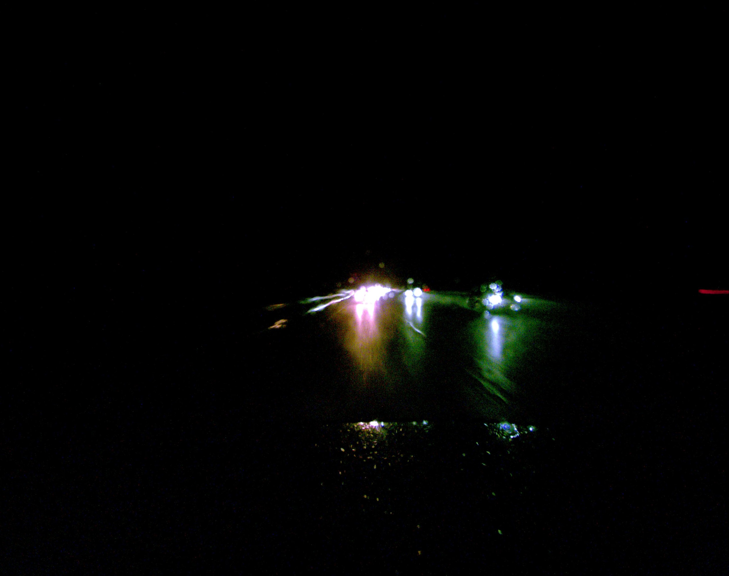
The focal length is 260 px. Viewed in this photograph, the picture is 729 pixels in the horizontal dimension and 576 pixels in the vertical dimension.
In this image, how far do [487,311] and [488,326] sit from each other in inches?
248

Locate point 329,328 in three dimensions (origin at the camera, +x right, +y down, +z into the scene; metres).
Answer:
(-1.60, 1.64, 11.14)

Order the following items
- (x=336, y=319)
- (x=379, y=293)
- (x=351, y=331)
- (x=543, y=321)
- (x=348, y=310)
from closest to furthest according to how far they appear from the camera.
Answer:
(x=351, y=331)
(x=543, y=321)
(x=336, y=319)
(x=348, y=310)
(x=379, y=293)

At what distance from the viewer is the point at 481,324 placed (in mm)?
10961

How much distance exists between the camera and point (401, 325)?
1143 centimetres

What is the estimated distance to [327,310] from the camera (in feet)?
67.0

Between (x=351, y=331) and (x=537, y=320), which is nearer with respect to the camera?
(x=351, y=331)

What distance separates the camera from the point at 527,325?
33.9ft

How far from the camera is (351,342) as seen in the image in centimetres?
816

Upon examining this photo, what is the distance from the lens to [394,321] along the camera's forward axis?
41.8 ft

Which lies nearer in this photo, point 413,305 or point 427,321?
point 427,321

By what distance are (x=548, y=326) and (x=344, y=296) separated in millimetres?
44269

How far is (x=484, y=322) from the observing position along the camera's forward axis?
11761 mm

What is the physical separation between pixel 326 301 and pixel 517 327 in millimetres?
26129

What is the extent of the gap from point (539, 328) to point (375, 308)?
13368 mm

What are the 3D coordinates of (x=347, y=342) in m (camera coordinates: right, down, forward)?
(-0.58, 1.62, 8.10)

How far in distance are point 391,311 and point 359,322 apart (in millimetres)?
5953

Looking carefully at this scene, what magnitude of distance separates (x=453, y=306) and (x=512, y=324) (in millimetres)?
10230

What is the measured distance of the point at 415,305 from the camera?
2307 cm

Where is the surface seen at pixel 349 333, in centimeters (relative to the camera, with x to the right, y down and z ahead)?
(-64, 162, 984)

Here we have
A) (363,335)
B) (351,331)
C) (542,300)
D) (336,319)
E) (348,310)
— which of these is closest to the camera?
(363,335)

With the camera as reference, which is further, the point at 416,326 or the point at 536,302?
the point at 536,302

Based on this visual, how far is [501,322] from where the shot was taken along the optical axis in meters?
11.5
